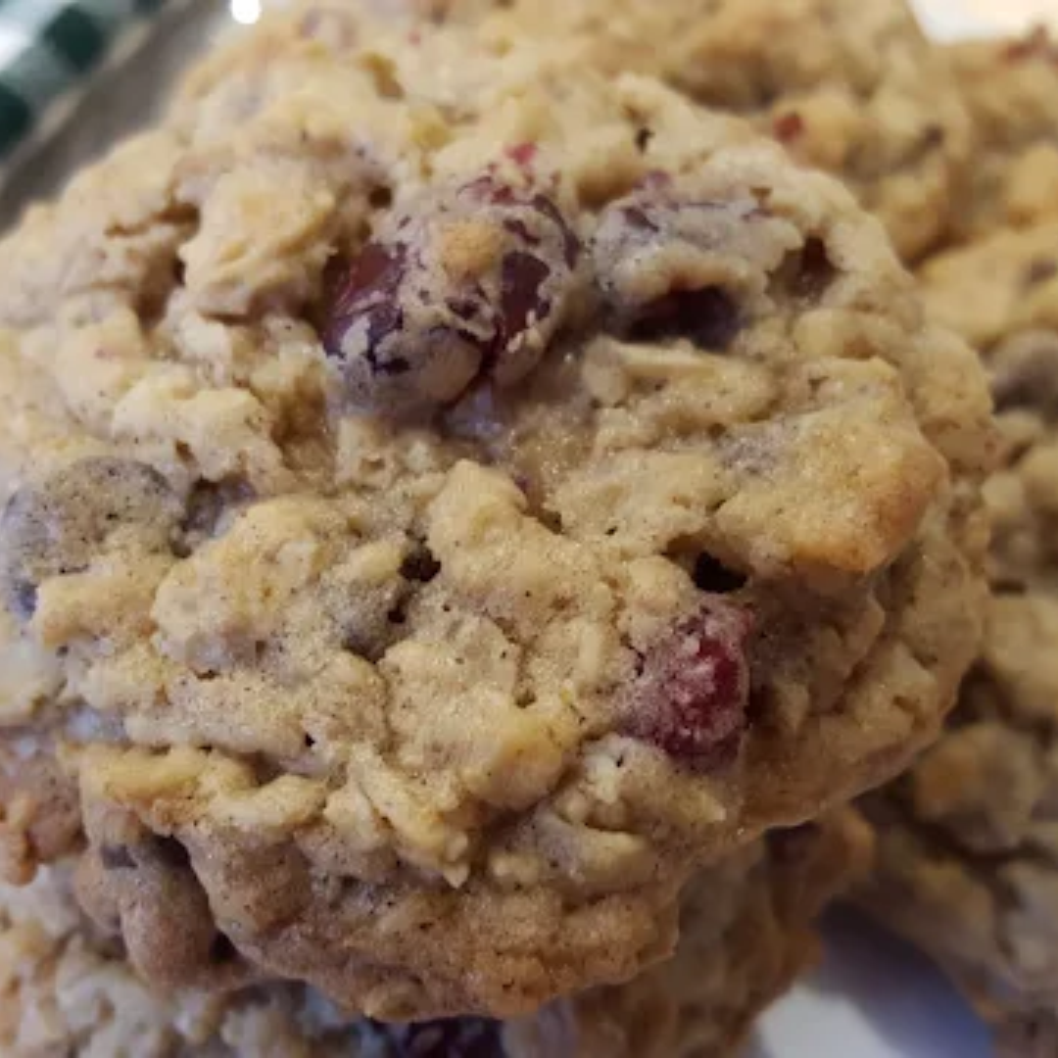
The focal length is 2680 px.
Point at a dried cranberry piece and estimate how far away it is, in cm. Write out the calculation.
Location: (454, 295)
Edge pixels: (342, 377), (562, 216)
Size in the image = √((562 - 342)² + (377 - 216)²) = 273 px
Physical size ≈ 1.7 cm
Depth = focal length × physical size / size in the image = 2680 × 1.7 / 273 = 16.7 cm
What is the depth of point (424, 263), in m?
0.169
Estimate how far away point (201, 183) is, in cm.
18.4
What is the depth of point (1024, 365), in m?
0.197
